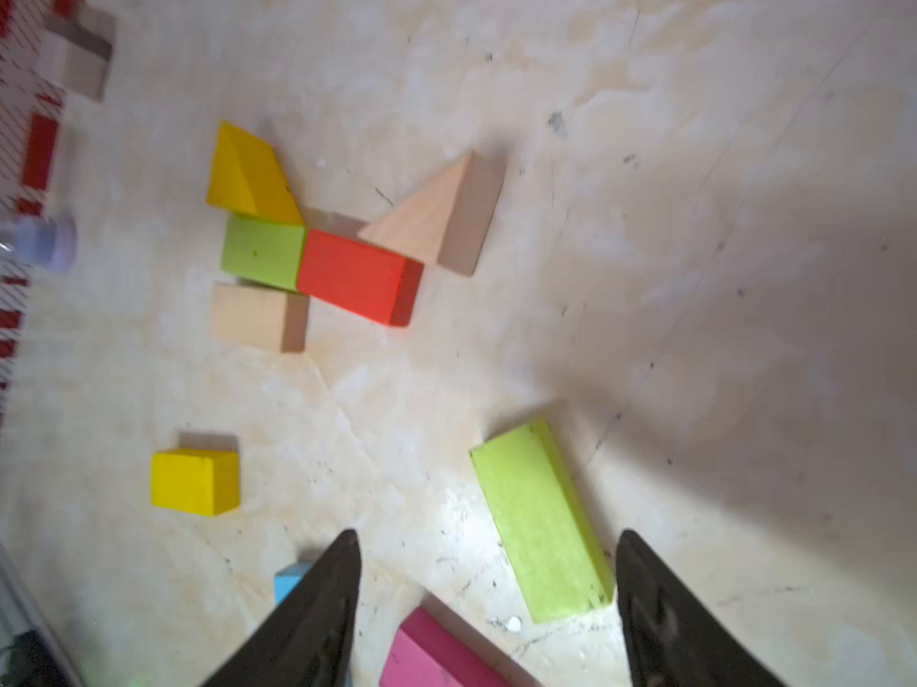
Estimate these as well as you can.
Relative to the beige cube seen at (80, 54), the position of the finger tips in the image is lower.
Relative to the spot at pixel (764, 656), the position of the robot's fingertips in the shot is higher.
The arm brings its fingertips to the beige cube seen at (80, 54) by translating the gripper 30.1 centimeters to the left, 13.7 centimeters up and 27.9 centimeters forward.
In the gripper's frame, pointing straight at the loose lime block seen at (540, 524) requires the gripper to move down.
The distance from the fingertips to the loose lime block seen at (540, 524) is 4.8 centimeters.
